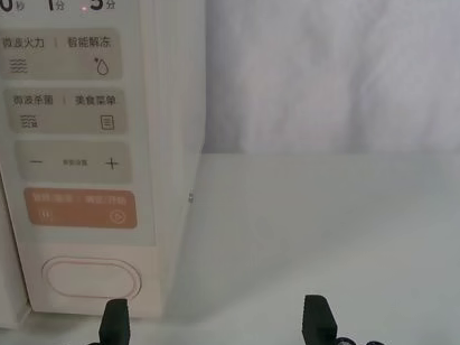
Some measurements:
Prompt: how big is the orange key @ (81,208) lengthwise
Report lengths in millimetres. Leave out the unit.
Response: 58

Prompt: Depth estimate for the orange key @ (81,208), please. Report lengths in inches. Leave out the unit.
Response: 8.9

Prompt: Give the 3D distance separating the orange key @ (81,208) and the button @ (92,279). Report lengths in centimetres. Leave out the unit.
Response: 4.6

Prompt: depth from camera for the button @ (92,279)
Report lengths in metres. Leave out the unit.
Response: 0.245

